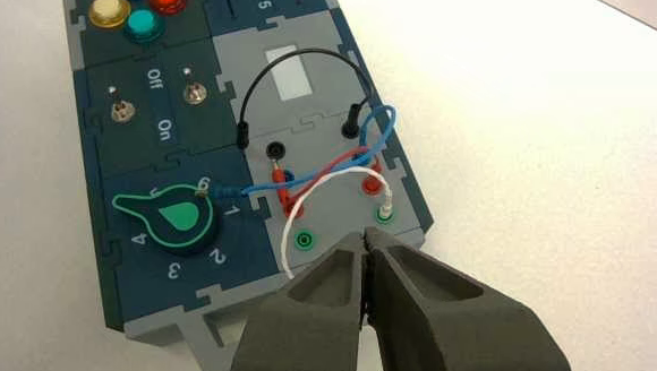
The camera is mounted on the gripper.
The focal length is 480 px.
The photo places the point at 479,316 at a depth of 82 millimeters.
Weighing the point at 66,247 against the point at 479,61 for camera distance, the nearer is the point at 66,247.
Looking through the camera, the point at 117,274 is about 309 millimeters away.
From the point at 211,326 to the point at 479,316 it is 257 millimeters.
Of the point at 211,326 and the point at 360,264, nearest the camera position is the point at 360,264.
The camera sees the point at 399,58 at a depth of 481 millimeters.
